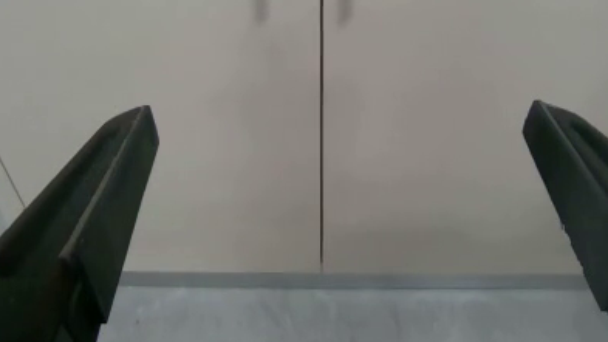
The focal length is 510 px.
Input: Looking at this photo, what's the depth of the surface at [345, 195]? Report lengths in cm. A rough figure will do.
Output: 66 cm
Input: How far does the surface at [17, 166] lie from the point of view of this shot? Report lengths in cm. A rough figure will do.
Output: 63 cm
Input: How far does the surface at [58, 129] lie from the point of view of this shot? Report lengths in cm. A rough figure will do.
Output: 59 cm
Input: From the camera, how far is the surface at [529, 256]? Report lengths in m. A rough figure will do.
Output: 0.73 m
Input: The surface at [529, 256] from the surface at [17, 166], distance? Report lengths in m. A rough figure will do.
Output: 0.70 m
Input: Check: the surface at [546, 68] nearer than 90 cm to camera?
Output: yes
